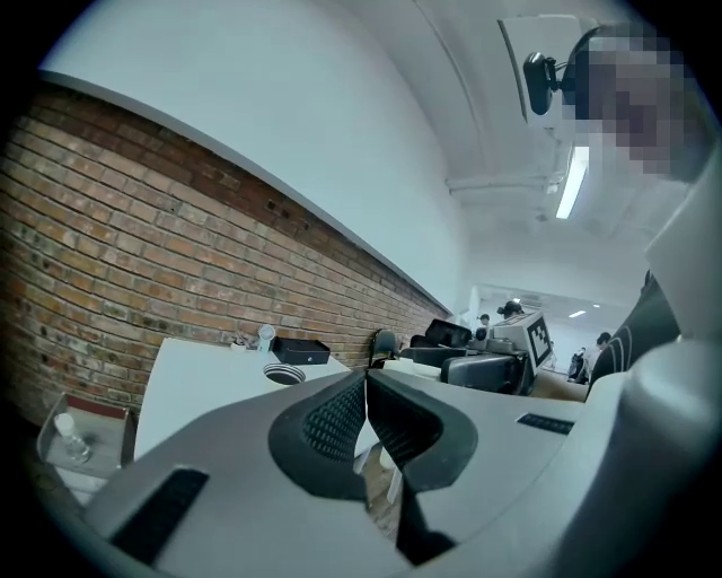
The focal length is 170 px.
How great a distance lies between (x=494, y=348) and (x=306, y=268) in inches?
30.60

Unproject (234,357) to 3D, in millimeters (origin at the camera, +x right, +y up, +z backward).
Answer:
(-478, -259, -526)

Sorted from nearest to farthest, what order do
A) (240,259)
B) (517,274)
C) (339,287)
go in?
1. (240,259)
2. (339,287)
3. (517,274)

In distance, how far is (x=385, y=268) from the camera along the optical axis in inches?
49.62

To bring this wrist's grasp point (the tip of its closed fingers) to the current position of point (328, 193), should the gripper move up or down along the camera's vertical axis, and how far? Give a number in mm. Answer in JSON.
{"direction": "up", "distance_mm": 456}

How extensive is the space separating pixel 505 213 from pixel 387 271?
2492mm

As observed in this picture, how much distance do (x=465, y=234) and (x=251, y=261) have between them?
325.2cm

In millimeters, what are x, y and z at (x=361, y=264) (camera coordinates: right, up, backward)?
(-1, 150, -1072)

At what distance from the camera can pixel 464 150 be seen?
150.9 centimetres

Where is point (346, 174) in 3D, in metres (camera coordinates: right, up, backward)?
(-0.070, 0.535, -0.711)

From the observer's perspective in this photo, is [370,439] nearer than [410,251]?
Yes

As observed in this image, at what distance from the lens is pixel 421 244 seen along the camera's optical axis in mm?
1377

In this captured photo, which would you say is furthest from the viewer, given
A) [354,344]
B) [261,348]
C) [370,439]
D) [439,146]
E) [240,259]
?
[439,146]

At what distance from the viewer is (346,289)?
101.5 centimetres

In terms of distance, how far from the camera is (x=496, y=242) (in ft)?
8.51

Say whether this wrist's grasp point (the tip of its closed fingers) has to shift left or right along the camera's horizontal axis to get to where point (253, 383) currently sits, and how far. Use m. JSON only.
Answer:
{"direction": "left", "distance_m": 0.346}

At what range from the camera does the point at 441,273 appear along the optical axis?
186.4 cm

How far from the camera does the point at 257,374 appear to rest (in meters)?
0.49

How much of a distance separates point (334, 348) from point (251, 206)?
2.836 feet

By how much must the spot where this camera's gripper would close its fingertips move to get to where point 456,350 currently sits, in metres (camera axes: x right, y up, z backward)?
(0.129, -0.037, -0.111)

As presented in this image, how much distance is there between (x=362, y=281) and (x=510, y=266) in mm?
2889

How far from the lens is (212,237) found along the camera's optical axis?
48.2 centimetres

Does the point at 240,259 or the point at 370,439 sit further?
the point at 240,259

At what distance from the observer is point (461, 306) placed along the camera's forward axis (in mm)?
2864

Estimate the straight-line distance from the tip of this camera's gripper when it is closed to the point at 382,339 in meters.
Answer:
1.23

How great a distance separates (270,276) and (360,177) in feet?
2.12

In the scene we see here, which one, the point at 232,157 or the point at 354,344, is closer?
the point at 232,157
